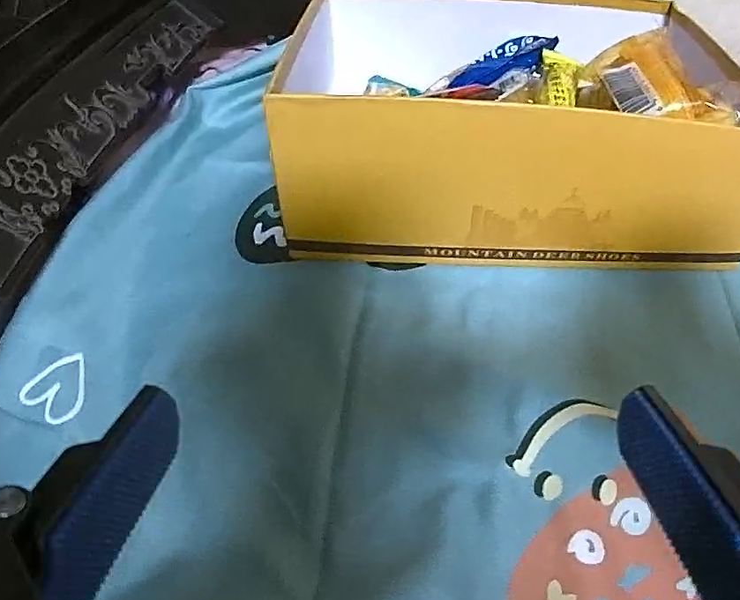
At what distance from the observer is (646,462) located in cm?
9.6

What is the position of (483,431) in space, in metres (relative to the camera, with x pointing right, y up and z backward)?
(0.058, -0.069, -0.270)

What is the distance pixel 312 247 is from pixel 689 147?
9.37 inches

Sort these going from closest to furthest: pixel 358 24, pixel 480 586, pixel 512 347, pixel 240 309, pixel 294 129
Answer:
pixel 480 586 → pixel 294 129 → pixel 512 347 → pixel 240 309 → pixel 358 24

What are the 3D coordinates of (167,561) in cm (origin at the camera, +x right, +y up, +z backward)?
(-9.6, -12.6, -22.3)

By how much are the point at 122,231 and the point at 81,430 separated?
0.534 feet

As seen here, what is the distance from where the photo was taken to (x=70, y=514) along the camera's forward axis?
2.69 inches

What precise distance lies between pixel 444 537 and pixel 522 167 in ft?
0.641

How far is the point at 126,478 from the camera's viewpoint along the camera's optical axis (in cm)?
8.6

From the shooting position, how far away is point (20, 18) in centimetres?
28.4

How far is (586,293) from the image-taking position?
32.6cm

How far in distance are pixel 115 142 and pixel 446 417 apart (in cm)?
31.0

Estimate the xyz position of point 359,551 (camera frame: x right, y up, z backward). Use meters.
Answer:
(-0.006, -0.116, -0.230)

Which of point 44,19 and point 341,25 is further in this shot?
point 341,25

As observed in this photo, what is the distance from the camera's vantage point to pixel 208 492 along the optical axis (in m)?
0.251

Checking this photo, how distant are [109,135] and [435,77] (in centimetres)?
29.5

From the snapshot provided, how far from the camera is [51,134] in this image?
325 mm

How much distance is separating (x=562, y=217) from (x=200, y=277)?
0.234 m

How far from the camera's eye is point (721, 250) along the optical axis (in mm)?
318

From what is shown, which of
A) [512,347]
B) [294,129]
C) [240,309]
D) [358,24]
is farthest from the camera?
[358,24]

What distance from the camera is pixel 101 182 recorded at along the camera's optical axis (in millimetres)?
368

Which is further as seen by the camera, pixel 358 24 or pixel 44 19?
pixel 358 24
